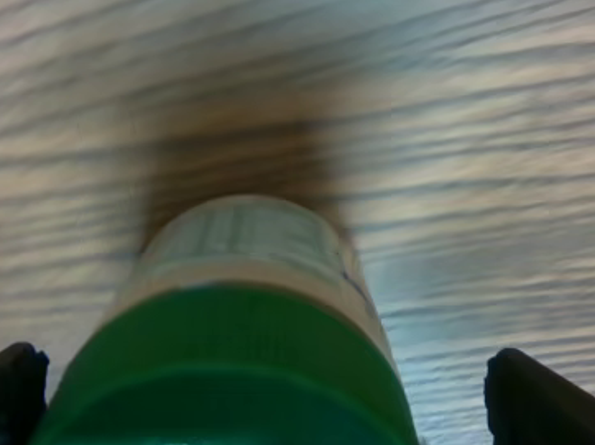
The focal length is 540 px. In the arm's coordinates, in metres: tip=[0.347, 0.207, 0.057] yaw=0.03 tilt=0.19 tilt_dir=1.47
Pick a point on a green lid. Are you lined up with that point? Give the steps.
Green lid: pixel (229, 383)
Going straight down, the gripper lands at: (280, 373)
Gap right in the picture ≈ -0.008 m
Gap up in the picture ≈ 0.012 m
Picture right, in the arm's axes = (cos(yaw), sin(yaw)) = (cos(0.03), sin(0.03)) = (1.000, 0.030)
Picture up, in the arm's axes = (-sin(yaw), cos(yaw)) = (-0.030, 1.000)
Move = gap right · picture right + gap up · picture up = -0.008 · (1.000, 0.030) + 0.012 · (-0.030, 1.000) = (-0.008, 0.012) m
New position = tip + move = (0.347, 0.207) + (-0.008, 0.012) = (0.339, 0.219) m
Length of the move = √((-0.008)² + 0.012²) = 0.014 m
Lined up (within 0.02 m)? 0.014 < 0.02, so yes
